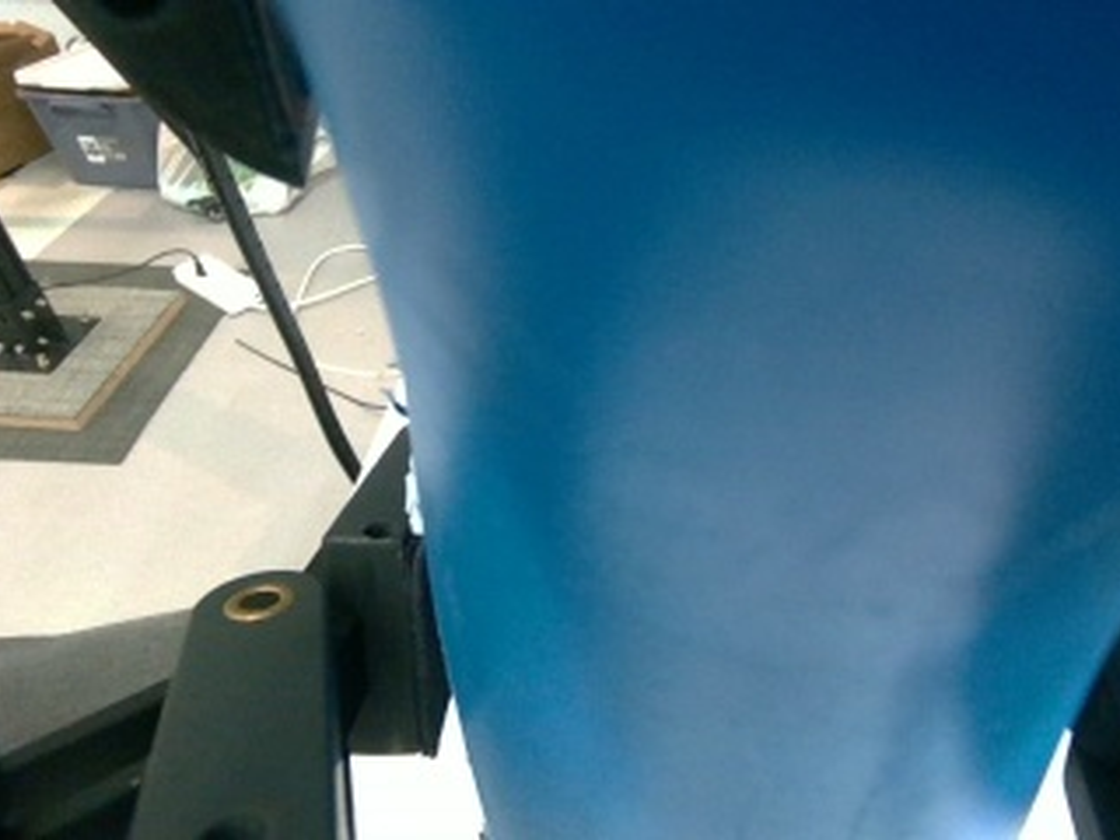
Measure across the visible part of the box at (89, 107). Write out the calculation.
True span ≈ 43.4 cm
Edges: (57, 56), (140, 186)
Span in the image = √((140 − 57)² + (186 − 56)²) = 154 px
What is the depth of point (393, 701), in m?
0.084
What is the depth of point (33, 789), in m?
0.063
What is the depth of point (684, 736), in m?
0.064
